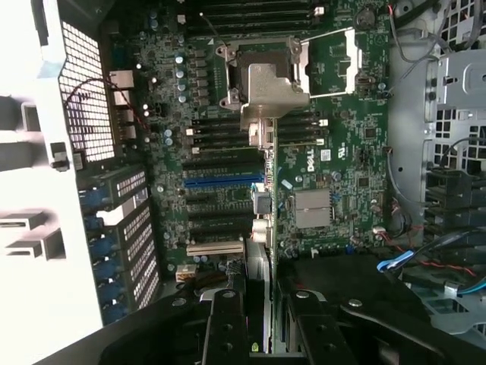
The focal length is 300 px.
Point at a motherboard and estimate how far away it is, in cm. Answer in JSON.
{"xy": [294, 182], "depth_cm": 35.9}
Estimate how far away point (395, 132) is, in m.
0.368
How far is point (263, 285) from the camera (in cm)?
13.2
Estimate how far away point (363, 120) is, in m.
0.348
